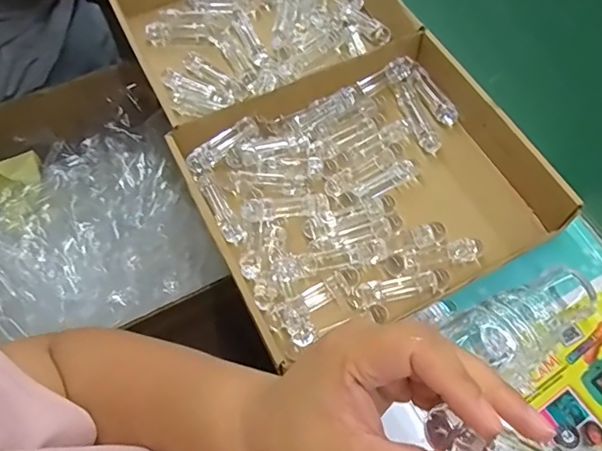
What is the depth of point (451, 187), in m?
0.477
